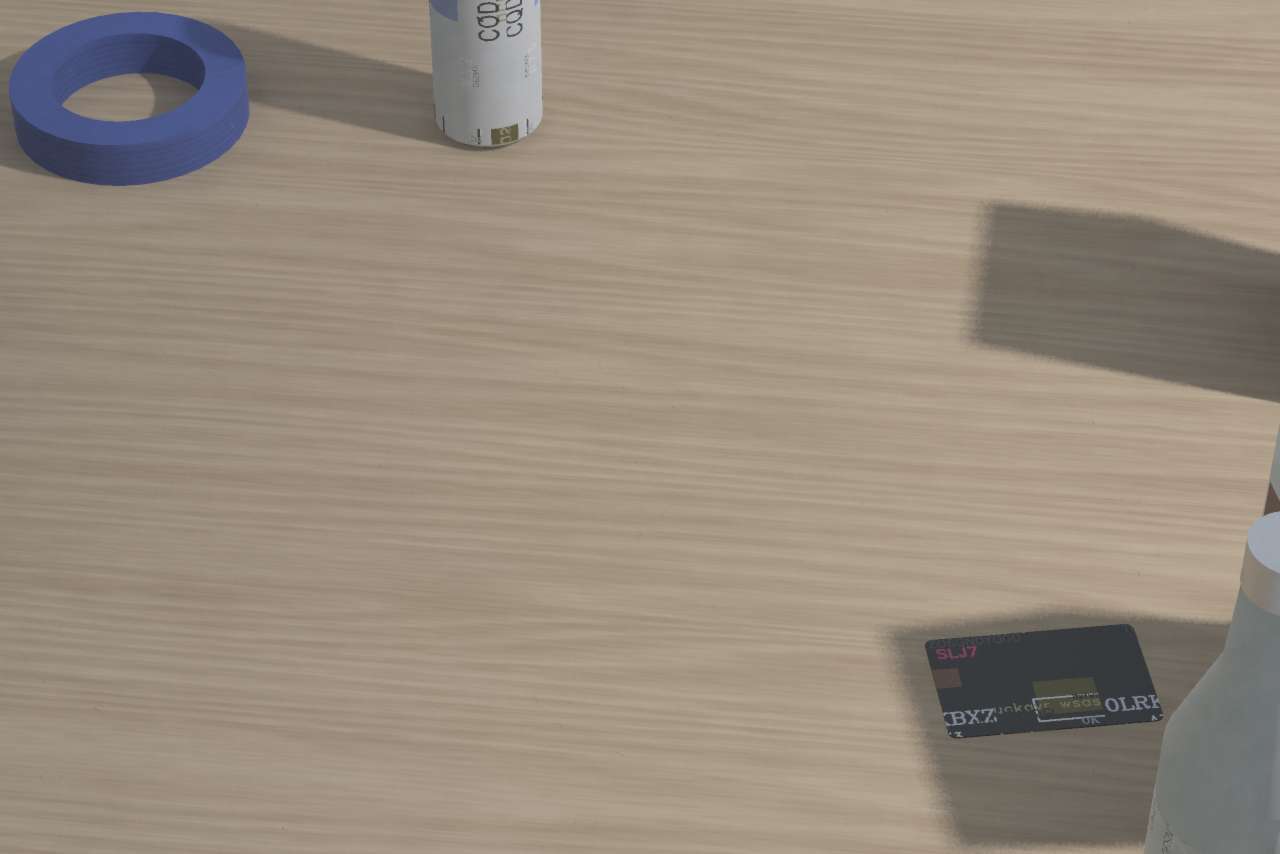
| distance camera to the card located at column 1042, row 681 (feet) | 4.0 |
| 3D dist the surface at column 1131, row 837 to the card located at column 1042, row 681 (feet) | 0.3 |
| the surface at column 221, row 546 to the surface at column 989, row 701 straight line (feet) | 1.1 |
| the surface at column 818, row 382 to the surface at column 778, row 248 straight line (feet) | 0.3 |
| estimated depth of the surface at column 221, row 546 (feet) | 4.1 |
